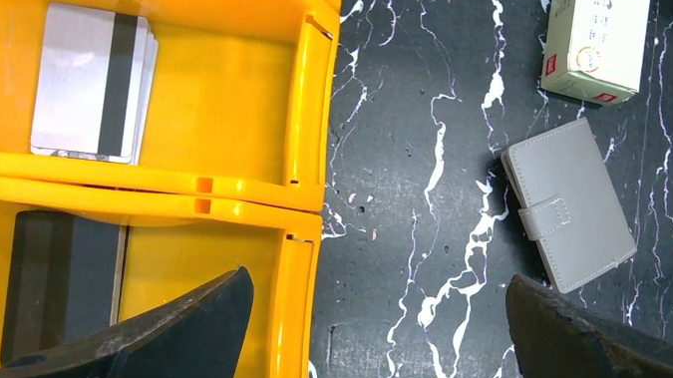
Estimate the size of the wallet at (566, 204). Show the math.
True size ≈ 10.2 cm
Endpoints: (540, 135), (595, 277)
Apparent size = √((595 - 540)² + (277 - 135)²) = 152 px
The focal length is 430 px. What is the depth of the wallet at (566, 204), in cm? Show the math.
Depth = focal length × true size / apparent size = 430 × 10.2 / 152 = 28.9 cm
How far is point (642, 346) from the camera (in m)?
0.083
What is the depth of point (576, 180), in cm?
29.0
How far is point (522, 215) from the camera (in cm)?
28.4
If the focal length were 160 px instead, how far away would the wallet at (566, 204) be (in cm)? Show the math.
Depth = focal length × true size / apparent size = 160 × 10.2 / 152 = 10.7 cm
